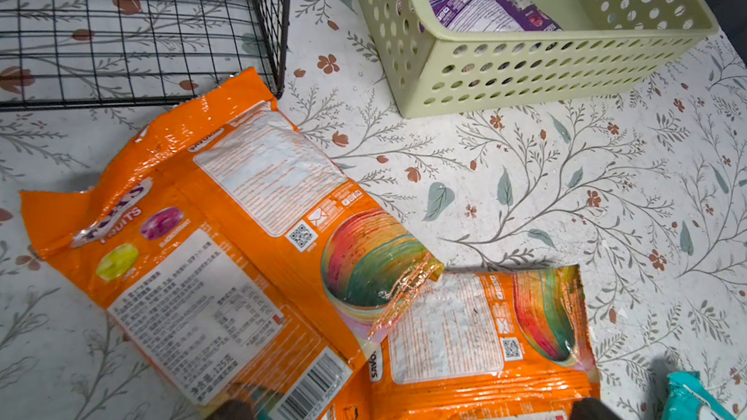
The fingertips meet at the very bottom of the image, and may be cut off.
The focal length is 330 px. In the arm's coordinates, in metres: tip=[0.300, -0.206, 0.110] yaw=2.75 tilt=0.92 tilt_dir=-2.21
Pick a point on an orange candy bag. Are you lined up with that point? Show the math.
Orange candy bag: pixel (249, 267)
Going straight down, the gripper lands at: (352, 398)
Gap right in the picture ~ -0.057 m
Gap up in the picture ~ 0.055 m
Picture right, in the arm's axes = (cos(yaw), sin(yaw)) = (cos(2.75), sin(2.75)) = (-0.924, 0.382)
Picture up, in the arm's axes = (-sin(yaw), cos(yaw)) = (-0.382, -0.924)
Move = gap right * picture right + gap up * picture up = -0.057 * (-0.924, 0.382) + 0.055 * (-0.382, -0.924) = (0.032, -0.073) m
Goal = tip + move = (0.300, -0.206) + (0.032, -0.073) = (0.332, -0.279) m
Distance to move = sqrt(0.032**2 + (-0.073)**2) = 0.080 m
Lined up (within 0.02 m)? 0.080 >= 0.02, so no
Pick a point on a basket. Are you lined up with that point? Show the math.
Basket: pixel (451, 72)
Going straight down, the gripper lands at: (352, 398)
Gap right in the picture ~ 0.043 m
Gap up in the picture ~ 0.178 m
Picture right, in the arm's axes = (cos(yaw), sin(yaw)) = (cos(2.75), sin(2.75)) = (-0.924, 0.382)
Picture up, in the arm's axes = (-sin(yaw), cos(yaw)) = (-0.382, -0.924)
Move = gap right * picture right + gap up * picture up = 0.043 * (-0.924, 0.382) + 0.178 * (-0.382, -0.924) = (-0.108, -0.148) m
Goal = tip + move = (0.300, -0.206) + (-0.108, -0.148) = (0.192, -0.354) m
Distance to move = sqrt((-0.108)**2 + (-0.148)**2) = 0.183 m
Lined up (within 0.02 m)? 0.183 >= 0.02, so no
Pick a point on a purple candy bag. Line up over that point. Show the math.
Purple candy bag: pixel (477, 2)
Going straight down, the gripper lands at: (352, 398)
Gap right in the picture ~ 0.076 m
Gap up in the picture ~ 0.268 m
Picture right, in the arm's axes = (cos(yaw), sin(yaw)) = (cos(2.75), sin(2.75)) = (-0.924, 0.382)
Picture up, in the arm's axes = (-sin(yaw), cos(yaw)) = (-0.382, -0.924)
Move = gap right * picture right + gap up * picture up = 0.076 * (-0.924, 0.382) + 0.268 * (-0.382, -0.924) = (-0.173, -0.219) m
Goal = tip + move = (0.300, -0.206) + (-0.173, -0.219) = (0.127, -0.425) m
Distance to move = sqrt((-0.173)**2 + (-0.219)**2) = 0.279 m
Already lined up (within 0.02 m)? 0.279 >= 0.02, so no
